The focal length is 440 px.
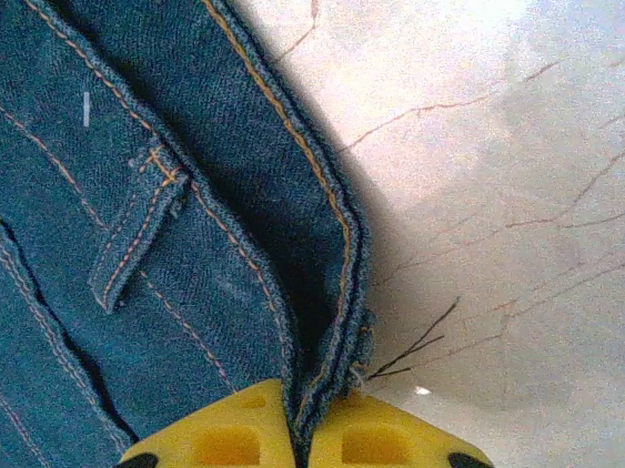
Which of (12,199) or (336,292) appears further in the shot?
(12,199)

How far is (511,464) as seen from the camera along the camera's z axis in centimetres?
8.6

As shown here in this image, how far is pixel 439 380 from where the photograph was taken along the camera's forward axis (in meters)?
0.09

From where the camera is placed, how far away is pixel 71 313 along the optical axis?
141mm

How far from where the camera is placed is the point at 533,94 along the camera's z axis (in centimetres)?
6.2

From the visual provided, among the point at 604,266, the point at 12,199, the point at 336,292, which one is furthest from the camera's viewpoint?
the point at 12,199

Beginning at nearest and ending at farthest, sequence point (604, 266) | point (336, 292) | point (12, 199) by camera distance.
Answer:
point (604, 266)
point (336, 292)
point (12, 199)

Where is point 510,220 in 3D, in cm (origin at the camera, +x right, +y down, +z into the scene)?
(3.1, -0.2, 7.0)

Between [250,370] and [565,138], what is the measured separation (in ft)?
0.26

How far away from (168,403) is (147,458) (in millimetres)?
73

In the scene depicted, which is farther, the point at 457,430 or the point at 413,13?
the point at 457,430

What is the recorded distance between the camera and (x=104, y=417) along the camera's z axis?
151 mm

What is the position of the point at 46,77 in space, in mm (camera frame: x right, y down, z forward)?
(-66, -39, 105)

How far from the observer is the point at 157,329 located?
118mm

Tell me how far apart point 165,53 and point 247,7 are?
0.070 feet

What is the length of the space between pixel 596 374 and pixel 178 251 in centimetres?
8.6

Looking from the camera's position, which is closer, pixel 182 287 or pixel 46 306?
pixel 182 287

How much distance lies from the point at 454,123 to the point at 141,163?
6.8 centimetres

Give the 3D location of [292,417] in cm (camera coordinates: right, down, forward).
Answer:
(-0.3, 3.1, 7.3)

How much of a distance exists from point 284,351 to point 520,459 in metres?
0.05

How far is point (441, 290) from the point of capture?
0.08 metres

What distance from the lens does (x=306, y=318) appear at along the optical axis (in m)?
0.09

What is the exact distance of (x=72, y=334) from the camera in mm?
147
